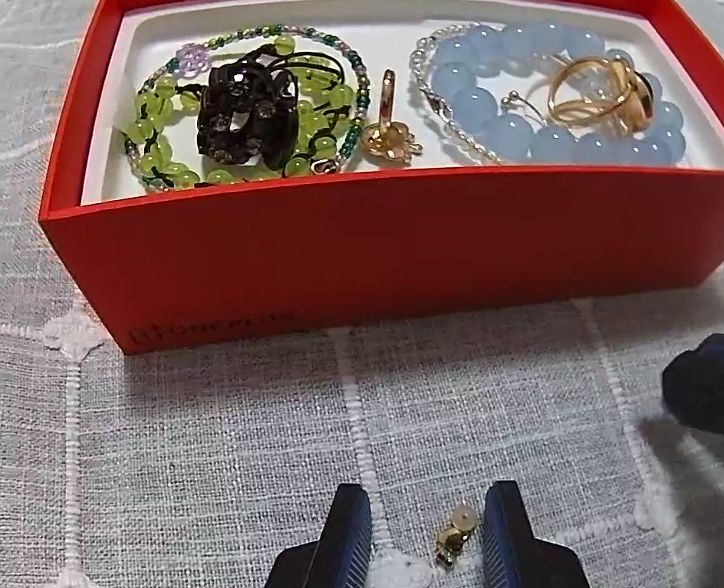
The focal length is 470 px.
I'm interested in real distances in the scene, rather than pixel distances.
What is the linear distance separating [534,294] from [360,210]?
0.214 feet

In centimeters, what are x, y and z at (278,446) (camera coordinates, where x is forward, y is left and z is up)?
(12.7, 2.0, -3.5)

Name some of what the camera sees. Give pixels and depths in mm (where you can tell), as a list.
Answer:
- small gold earring [455,533]: 118 mm
- green bead bracelet [165,135]
- blue bead bracelet [555,135]
- red box [402,243]: 118 mm
- black hair clip [250,116]: 120 mm

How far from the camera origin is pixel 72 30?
0.684ft

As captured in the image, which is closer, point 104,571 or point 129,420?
point 104,571

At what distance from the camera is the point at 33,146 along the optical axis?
17.0 centimetres

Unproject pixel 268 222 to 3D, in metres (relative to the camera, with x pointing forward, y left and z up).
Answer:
(0.104, 0.018, 0.013)

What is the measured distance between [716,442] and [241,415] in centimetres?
12.8

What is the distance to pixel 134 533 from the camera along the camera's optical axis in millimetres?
111

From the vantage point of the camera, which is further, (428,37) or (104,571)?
(428,37)

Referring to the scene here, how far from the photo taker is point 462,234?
0.118 meters

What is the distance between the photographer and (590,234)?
125 millimetres

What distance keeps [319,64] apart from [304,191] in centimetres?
5.6

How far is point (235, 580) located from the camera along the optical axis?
0.357 feet

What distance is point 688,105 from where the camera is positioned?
149mm

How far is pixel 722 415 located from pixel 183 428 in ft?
0.410

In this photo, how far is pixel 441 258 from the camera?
0.125m
